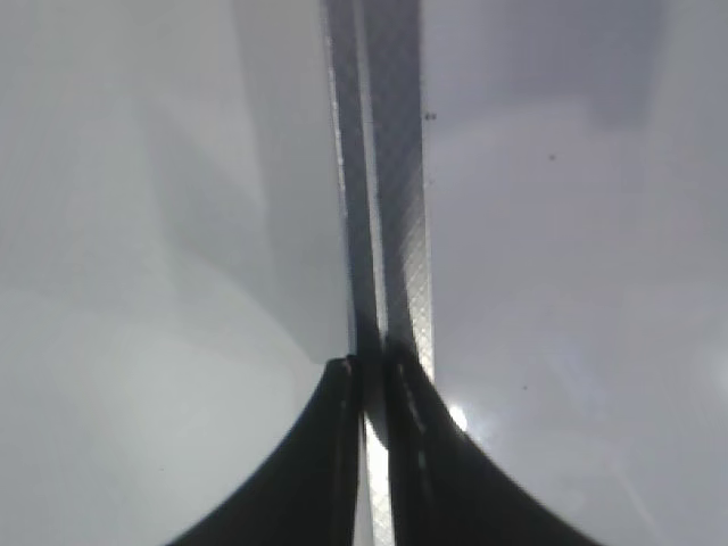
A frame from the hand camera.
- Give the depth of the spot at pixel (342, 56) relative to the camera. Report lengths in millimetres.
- 102 mm
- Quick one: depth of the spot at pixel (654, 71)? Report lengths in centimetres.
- 10 cm
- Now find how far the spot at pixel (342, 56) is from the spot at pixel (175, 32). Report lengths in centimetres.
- 3 cm
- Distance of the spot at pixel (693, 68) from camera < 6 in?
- yes
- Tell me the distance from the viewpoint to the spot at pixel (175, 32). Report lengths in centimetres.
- 10 cm
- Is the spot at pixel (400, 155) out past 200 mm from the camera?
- no
